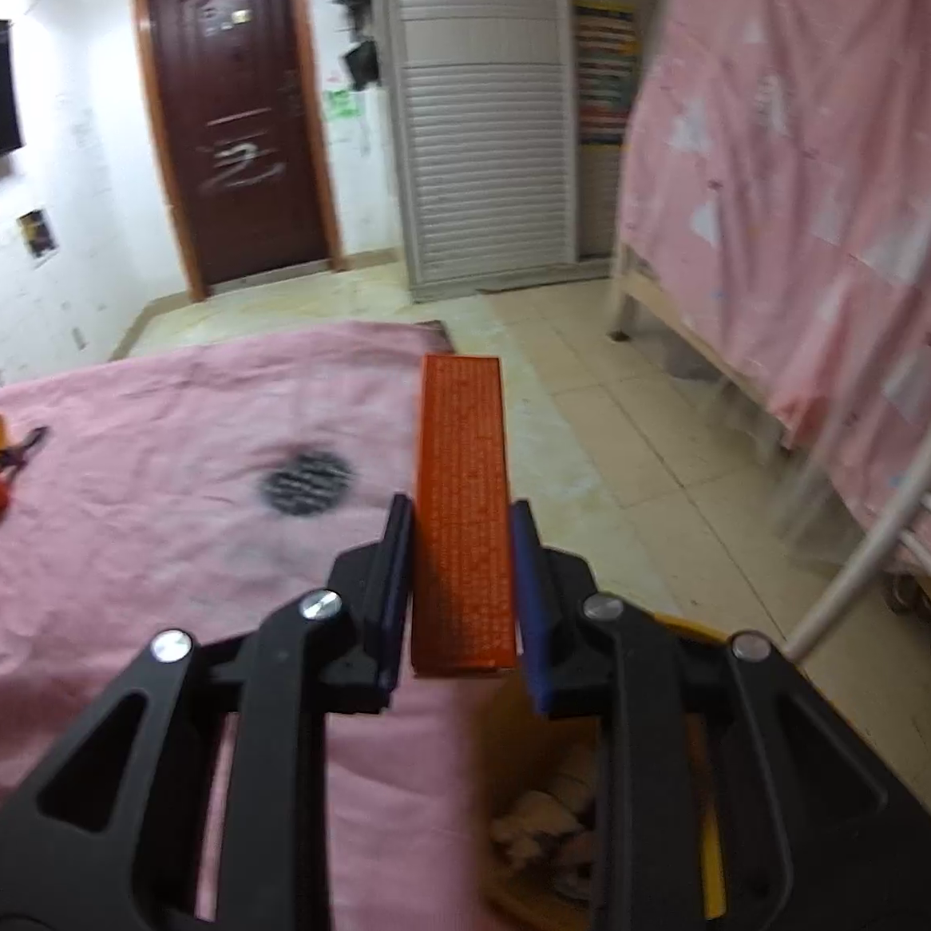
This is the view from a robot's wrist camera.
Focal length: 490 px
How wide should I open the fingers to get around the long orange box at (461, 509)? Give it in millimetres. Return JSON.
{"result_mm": 22}
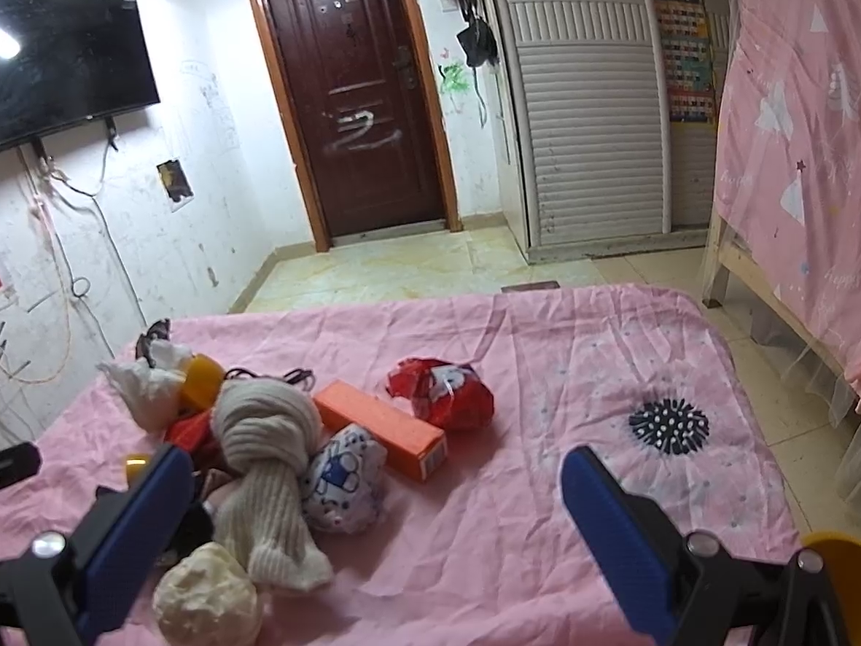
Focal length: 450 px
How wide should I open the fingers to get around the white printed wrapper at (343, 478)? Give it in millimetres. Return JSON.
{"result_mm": 42}
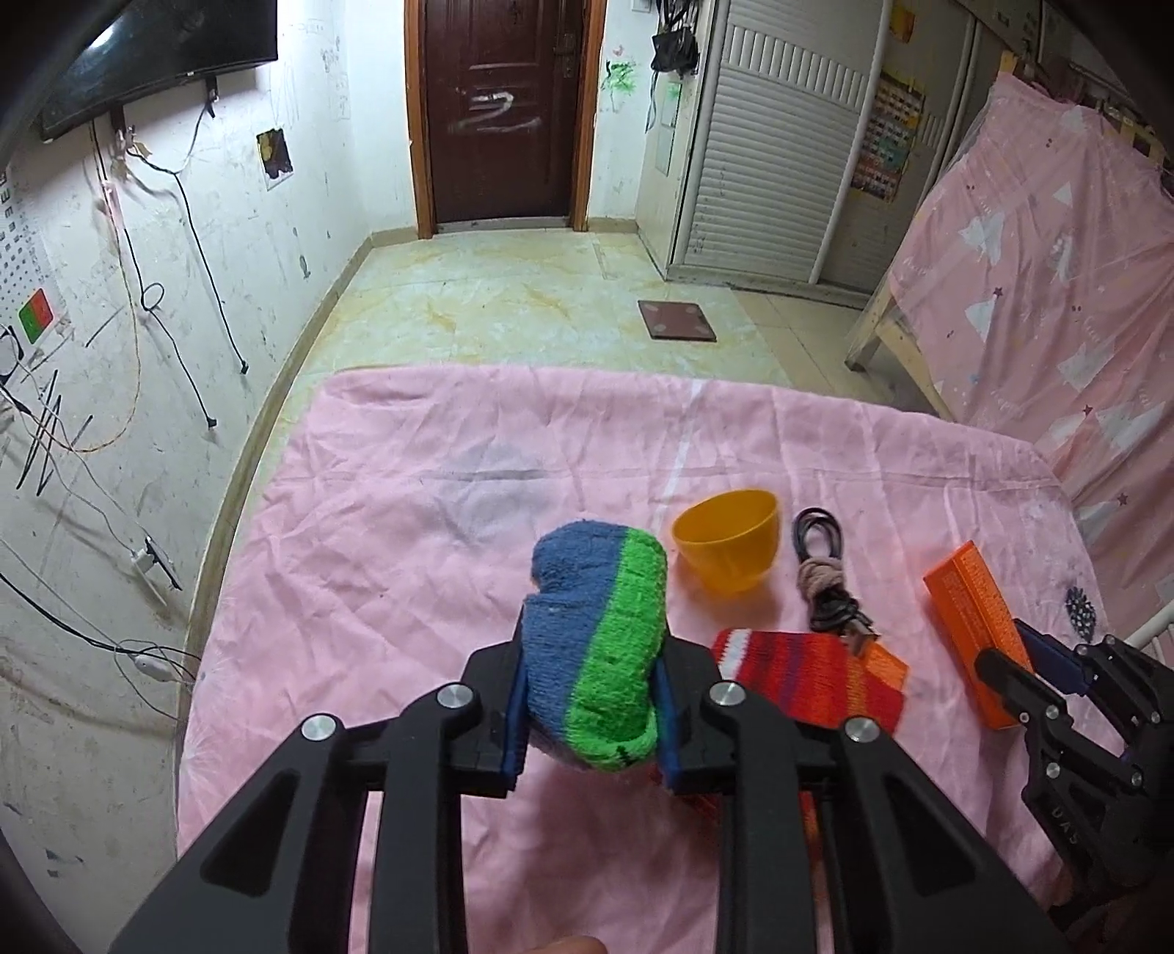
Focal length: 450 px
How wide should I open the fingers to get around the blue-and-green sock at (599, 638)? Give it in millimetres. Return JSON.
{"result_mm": 30}
